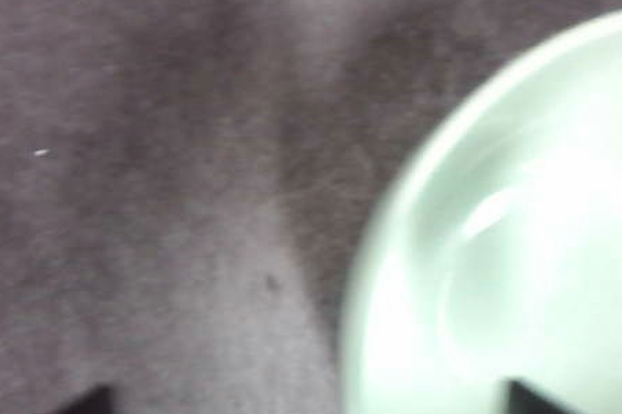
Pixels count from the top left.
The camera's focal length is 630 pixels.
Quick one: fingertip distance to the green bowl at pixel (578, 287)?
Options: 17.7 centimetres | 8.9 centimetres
8.9 centimetres
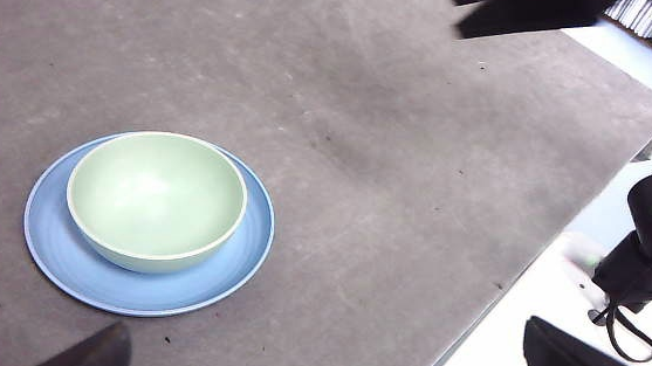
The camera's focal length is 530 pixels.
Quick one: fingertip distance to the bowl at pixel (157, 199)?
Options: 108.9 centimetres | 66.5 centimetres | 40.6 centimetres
40.6 centimetres
